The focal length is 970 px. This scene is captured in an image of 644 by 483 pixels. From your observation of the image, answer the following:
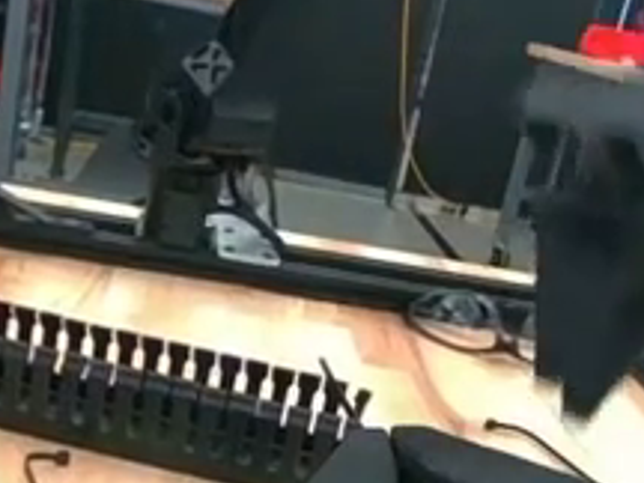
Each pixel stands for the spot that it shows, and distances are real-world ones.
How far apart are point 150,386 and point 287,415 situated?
0.07m

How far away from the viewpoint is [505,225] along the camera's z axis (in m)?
4.47

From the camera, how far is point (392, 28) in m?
4.84

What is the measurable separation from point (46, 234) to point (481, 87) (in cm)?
439.2

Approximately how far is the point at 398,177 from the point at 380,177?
92mm

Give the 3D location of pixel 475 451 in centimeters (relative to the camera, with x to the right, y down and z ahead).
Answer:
(1.5, 2.1, 9.7)

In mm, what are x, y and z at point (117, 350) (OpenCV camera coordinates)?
(-109, 58, 506)

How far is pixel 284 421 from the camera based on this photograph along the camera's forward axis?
473mm

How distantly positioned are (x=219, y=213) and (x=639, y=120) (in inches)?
19.44

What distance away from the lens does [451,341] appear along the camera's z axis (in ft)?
2.40

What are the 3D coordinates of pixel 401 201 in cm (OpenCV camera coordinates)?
(40.3, -20.1, 504.7)

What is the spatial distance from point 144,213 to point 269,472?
358 millimetres

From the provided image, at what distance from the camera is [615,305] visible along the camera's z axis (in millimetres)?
393

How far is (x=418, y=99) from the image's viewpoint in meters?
4.93

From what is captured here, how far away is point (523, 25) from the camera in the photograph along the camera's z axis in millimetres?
4883

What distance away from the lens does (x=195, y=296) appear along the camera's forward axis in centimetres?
71.4

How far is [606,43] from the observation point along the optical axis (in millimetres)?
3839
